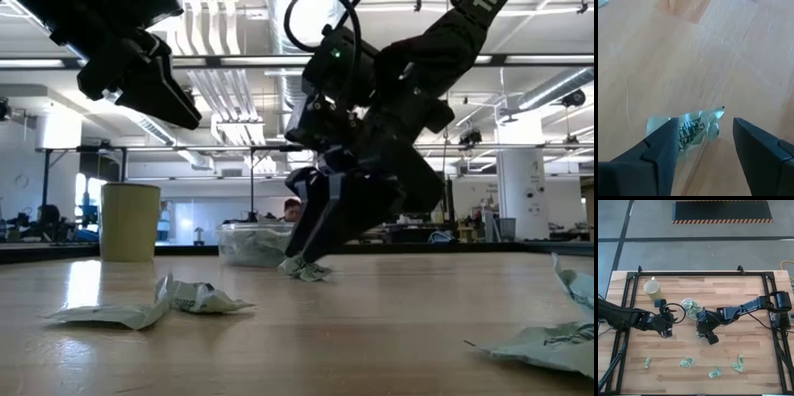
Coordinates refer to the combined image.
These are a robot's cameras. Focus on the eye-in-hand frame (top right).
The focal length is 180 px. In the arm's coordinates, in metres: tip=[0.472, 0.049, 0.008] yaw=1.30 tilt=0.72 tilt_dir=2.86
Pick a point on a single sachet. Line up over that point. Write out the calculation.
Single sachet: pixel (694, 126)
Spot straight below the gripper: (708, 131)
Gap right in the image ≈ -0.009 m
Gap up in the image ≈ 0.003 m
Image right, in the arm's axes = (cos(yaw), sin(yaw)) = (cos(1.30), sin(1.30)) = (0.267, 0.964)
Image up, in the arm's axes = (-sin(yaw), cos(yaw)) = (-0.964, 0.267)
Move = gap right · image right + gap up · image up = -0.009 · (0.267, 0.964) + 0.003 · (-0.964, 0.267) = (-0.005, -0.008) m
Target = tip + move = (0.472, 0.049) + (-0.005, -0.008) = (0.467, 0.041) m
Length of the move = √((-0.005)² + (-0.008)²) = 0.009 m
Lined up before the move (within 0.02 m)? 0.009 < 0.02, so yes
